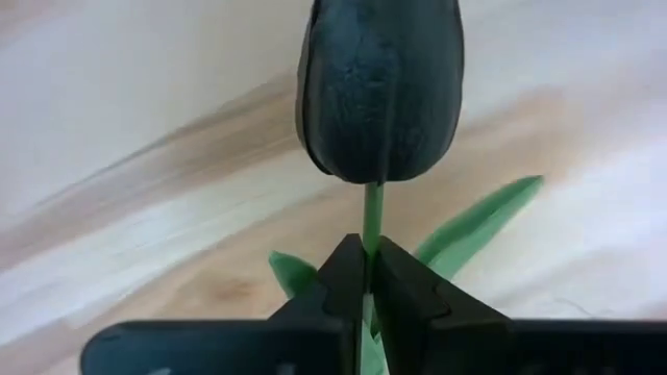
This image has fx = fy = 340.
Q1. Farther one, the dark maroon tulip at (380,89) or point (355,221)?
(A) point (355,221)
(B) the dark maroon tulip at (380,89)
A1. A

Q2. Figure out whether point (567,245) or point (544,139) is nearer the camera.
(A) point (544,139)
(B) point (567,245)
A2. A

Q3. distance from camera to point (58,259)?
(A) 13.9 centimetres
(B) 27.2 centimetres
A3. A

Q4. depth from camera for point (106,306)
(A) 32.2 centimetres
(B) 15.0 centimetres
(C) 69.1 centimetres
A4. B

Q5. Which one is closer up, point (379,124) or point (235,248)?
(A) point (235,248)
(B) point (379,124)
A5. B

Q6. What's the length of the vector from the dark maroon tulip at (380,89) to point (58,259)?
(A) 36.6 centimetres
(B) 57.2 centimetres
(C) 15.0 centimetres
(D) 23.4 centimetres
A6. C

